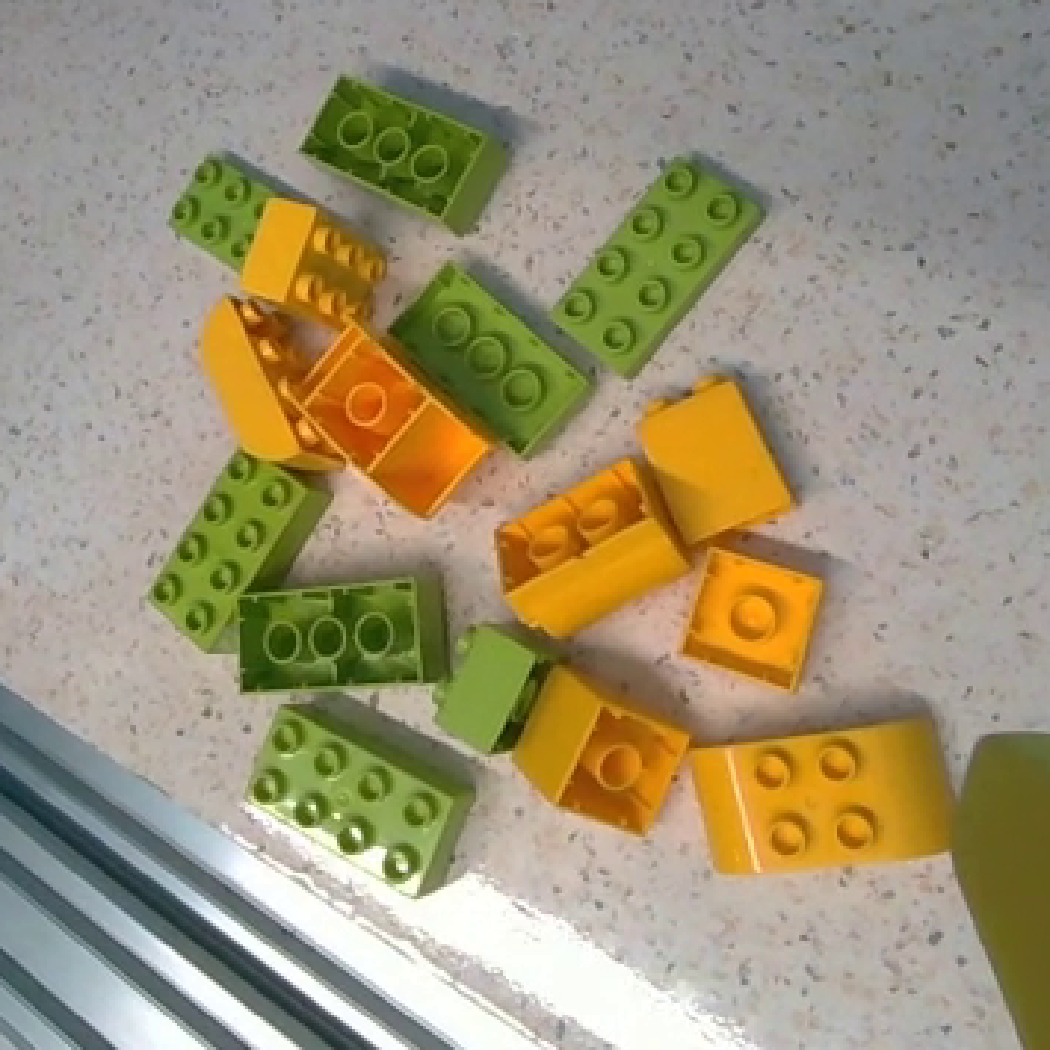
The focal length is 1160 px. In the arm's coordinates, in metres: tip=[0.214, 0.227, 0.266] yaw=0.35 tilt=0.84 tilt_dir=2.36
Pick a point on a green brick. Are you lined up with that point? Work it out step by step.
Green brick: pixel (690, 226)
Going straight down, the gripper lands at: (790, 725)
Offset right in the image: about -0.012 m
Offset up in the image: about 0.144 m
Image right, in the arm's axes = (cos(yaw), sin(yaw)) = (cos(0.35), sin(0.35)) = (0.939, 0.343)
Image up, in the arm's axes = (-sin(yaw), cos(yaw)) = (-0.343, 0.939)
Move = offset right * image right + offset up * image up = -0.012 * (0.939, 0.343) + 0.144 * (-0.343, 0.939) = (-0.061, 0.131) m
Goal = tip + move = (0.214, 0.227) + (-0.061, 0.131) = (0.153, 0.358) m
Distance to move = sqrt((-0.061)^2 + 0.131^2) = 0.145 m
Lined up (within 0.02 m)? 0.145 >= 0.02, so no
